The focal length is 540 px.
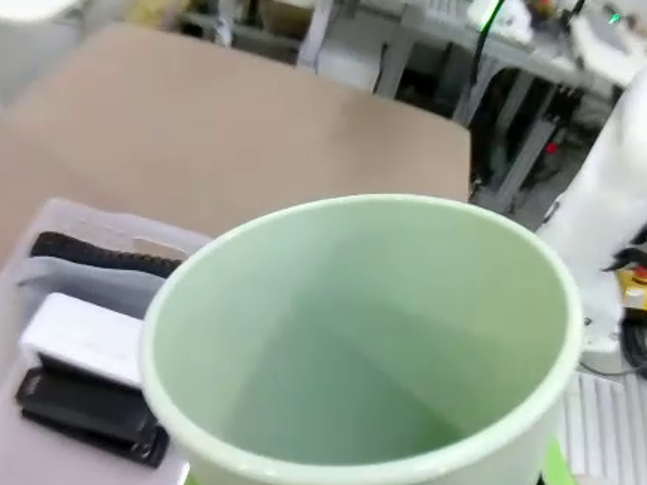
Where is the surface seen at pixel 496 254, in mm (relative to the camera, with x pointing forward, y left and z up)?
(110, -36, -2)

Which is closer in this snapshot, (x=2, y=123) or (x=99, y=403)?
(x=99, y=403)

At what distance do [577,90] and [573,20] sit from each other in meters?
0.471

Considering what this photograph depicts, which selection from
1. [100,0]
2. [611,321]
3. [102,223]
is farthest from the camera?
[100,0]

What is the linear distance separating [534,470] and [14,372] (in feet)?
1.402

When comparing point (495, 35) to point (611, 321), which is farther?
point (495, 35)

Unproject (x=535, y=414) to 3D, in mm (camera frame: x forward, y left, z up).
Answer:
(69, -30, -24)

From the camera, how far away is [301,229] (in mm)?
124

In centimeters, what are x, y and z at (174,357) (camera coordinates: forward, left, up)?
(9.9, 2.9, -2.2)

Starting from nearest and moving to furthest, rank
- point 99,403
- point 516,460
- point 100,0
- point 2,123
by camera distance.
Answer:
point 516,460 < point 99,403 < point 2,123 < point 100,0

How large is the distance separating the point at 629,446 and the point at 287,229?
72.5 centimetres

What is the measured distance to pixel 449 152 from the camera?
73.6 cm

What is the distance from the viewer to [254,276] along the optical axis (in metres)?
0.122

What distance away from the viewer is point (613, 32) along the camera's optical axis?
6.447 feet

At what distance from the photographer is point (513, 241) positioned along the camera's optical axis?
0.344 feet

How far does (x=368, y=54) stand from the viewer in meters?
1.872

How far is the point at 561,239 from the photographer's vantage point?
0.657 meters

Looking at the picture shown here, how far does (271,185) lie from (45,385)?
1.096 feet

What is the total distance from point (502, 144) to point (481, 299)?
2102mm

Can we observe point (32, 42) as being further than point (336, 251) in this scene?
Yes

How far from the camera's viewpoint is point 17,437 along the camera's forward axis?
0.354 metres

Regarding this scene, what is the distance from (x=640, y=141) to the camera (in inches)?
19.05

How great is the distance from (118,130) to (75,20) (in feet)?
1.864
